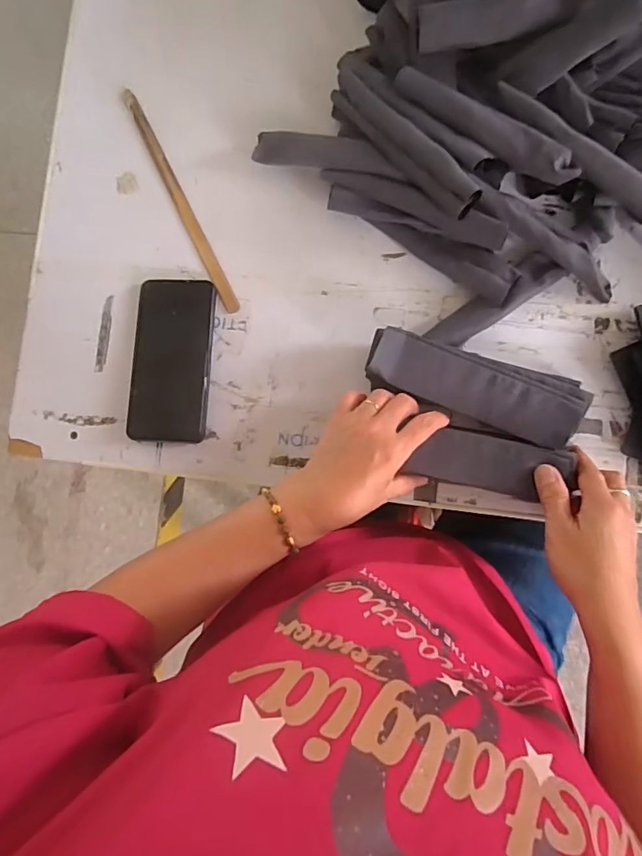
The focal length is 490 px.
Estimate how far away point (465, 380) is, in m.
0.425
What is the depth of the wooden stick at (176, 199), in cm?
51.5
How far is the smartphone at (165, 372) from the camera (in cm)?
49.0
